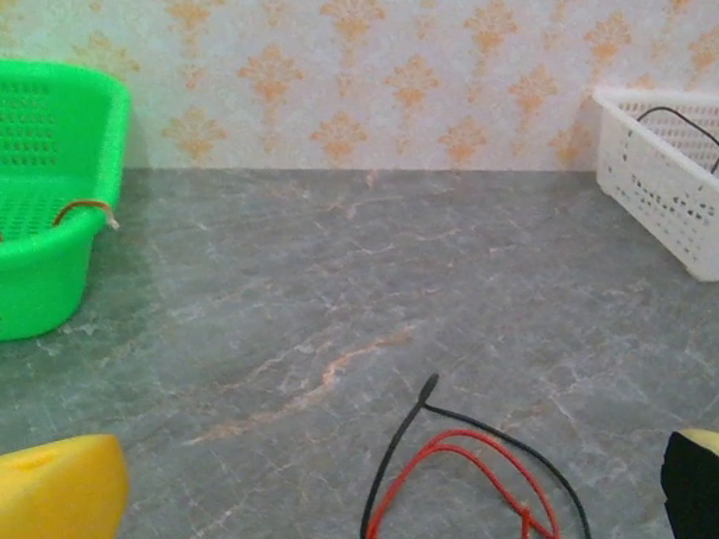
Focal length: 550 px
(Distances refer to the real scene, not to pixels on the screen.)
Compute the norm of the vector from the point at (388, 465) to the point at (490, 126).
41.6 cm
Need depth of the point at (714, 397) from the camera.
39.8 cm
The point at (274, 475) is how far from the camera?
30.9 cm
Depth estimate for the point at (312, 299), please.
42.4 cm
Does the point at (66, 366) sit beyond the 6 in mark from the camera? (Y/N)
Y
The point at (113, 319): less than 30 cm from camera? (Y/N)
N
